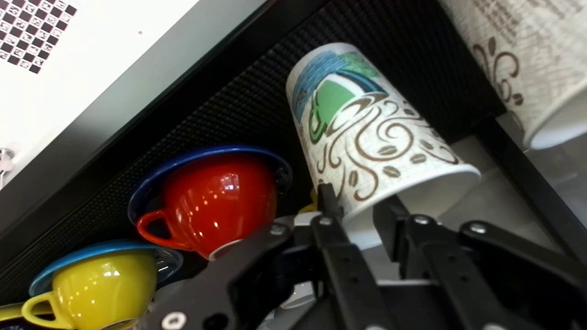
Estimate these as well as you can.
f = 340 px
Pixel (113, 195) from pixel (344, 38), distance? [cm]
20.5 centimetres
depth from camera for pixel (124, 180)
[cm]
24.9 centimetres
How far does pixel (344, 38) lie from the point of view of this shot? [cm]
21.7 centimetres
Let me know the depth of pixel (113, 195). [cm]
25.9 centimetres
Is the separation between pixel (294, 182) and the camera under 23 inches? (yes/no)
yes
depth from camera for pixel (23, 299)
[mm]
341 millimetres
